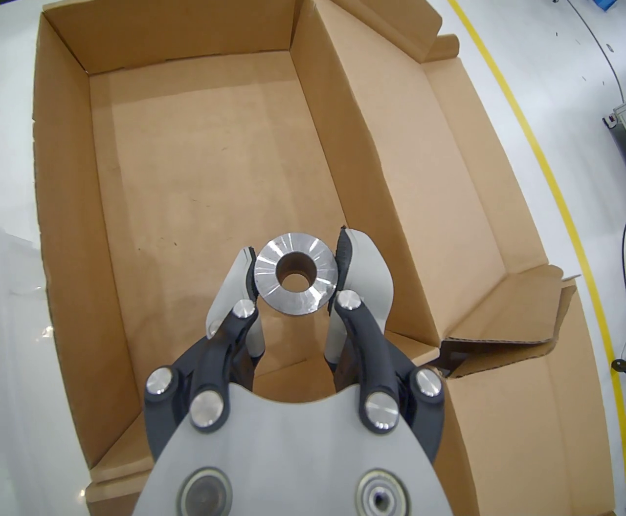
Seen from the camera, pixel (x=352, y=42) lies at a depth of 19.9 cm.
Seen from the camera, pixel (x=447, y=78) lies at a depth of 30.9 cm.
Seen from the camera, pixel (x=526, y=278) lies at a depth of 24.4 cm.
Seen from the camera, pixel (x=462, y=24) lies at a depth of 129.8 cm.
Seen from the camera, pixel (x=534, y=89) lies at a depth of 135.3 cm.
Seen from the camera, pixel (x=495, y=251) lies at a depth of 26.9 cm.
